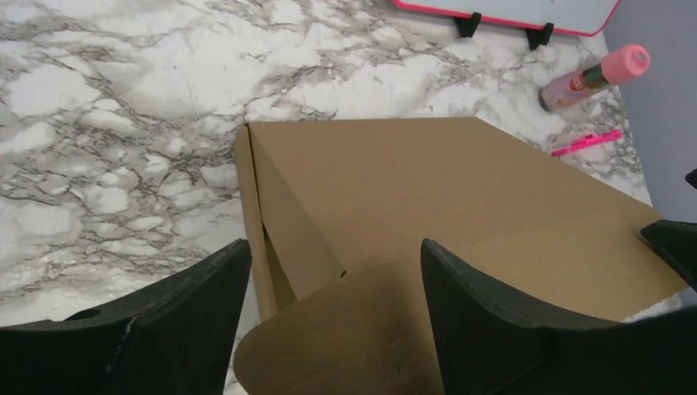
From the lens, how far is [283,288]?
0.28 m

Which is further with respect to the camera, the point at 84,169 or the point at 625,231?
the point at 84,169

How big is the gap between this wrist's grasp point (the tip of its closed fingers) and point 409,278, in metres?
0.04

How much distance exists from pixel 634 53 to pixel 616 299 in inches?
16.03

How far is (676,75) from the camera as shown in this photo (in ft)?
1.99

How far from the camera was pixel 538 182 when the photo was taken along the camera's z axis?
26.9 cm

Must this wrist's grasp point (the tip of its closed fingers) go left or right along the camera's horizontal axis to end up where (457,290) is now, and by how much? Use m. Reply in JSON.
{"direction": "right", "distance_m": 0.037}

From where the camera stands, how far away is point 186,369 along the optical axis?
3.57 inches

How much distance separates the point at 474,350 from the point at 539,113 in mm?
550

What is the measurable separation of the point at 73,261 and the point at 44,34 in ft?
0.61

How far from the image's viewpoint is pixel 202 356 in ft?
0.33

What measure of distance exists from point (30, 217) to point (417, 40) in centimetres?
43.9

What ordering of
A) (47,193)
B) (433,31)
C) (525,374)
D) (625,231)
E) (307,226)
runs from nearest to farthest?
(525,374) < (307,226) < (625,231) < (47,193) < (433,31)

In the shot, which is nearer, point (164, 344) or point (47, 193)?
point (164, 344)

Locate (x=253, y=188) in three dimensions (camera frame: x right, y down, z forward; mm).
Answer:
(-76, -10, 275)

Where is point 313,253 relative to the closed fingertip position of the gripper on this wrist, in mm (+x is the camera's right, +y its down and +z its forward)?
(-13, 8, 38)

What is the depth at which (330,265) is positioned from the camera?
16.9 centimetres

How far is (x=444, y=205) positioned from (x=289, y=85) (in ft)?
0.76

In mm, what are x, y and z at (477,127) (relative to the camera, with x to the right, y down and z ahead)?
(127, -75, 358)

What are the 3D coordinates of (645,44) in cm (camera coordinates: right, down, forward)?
(53.0, -28.3, 63.6)

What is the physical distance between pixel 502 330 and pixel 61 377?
7.7 centimetres

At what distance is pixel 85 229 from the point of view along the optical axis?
27.7 cm

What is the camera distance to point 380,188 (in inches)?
8.72

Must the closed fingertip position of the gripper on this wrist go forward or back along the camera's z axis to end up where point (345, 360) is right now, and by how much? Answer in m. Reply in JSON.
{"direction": "back", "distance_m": 0.021}

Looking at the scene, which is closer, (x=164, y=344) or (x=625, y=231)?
(x=164, y=344)

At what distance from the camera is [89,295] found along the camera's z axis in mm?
271

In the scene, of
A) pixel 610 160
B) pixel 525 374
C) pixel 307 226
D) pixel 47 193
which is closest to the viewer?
pixel 525 374
